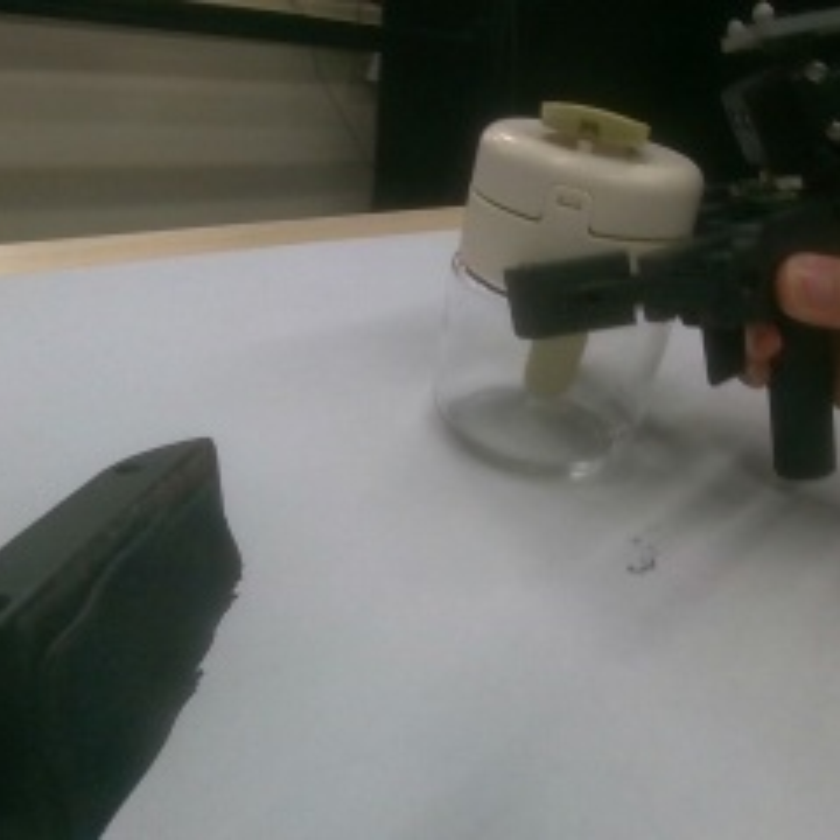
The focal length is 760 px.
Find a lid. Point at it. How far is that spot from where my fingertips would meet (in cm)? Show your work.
Where the fingertips would meet: pixel (561, 470), depth ≈ 11.4 cm
Lid: pixel (582, 190), depth ≈ 23.0 cm
Ahead = object depth - fingertip depth = 23.0 - 11.4 = 11.6 cm
Right of the fingertips ≈ 1.6 cm
Down from the fingertips ≈ -7.7 cm
Distance = √(ahead² + right² + down²) = √(11.6² + 1.6² + (-7.7)²) = 14.0 cm
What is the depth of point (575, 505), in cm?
27.6
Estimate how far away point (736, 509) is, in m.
0.291
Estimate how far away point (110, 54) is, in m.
1.333
